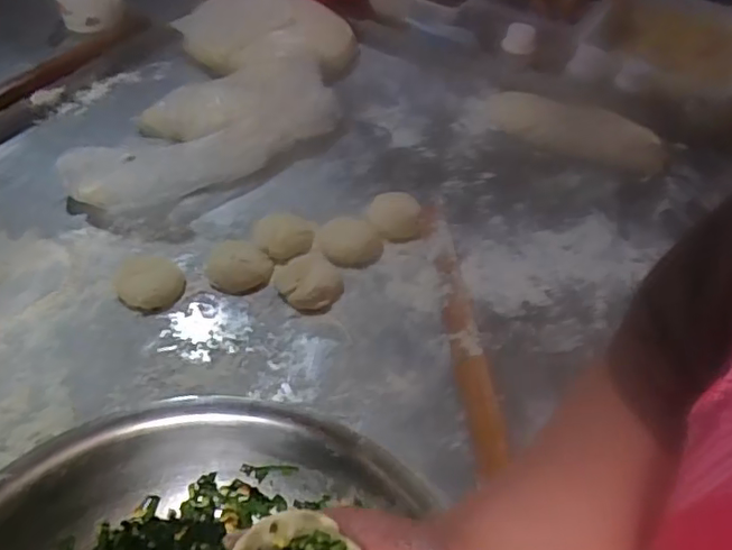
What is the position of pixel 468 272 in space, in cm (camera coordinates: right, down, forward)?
(11.3, -0.4, 70.8)

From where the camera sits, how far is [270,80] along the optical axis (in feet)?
2.763

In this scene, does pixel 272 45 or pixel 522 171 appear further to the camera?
pixel 272 45

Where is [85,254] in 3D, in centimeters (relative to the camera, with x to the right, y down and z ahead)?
(-31.3, -2.4, 70.0)

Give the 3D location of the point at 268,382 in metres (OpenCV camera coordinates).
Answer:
(-0.094, 0.102, 0.612)

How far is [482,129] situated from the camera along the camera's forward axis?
2.878ft

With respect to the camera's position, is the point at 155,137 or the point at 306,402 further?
the point at 155,137

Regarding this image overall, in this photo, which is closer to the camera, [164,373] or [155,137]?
[164,373]

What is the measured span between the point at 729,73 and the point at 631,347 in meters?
0.783

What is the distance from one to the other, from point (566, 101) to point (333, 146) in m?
0.332

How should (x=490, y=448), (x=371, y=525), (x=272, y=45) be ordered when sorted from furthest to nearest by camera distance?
(x=272, y=45) > (x=490, y=448) > (x=371, y=525)

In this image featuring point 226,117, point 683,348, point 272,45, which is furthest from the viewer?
point 272,45

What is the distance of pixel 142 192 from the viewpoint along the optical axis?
0.734 m

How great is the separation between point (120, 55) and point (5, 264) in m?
0.414

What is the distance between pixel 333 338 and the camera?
0.650m

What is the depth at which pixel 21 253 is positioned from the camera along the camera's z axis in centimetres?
70.0

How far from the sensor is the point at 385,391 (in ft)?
2.010

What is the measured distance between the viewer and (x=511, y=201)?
785 mm

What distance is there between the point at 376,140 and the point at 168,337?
1.297ft

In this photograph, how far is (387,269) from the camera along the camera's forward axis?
705 mm

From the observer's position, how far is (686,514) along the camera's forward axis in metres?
0.285

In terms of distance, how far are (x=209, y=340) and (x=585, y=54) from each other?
673mm

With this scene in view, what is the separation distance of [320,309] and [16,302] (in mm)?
316
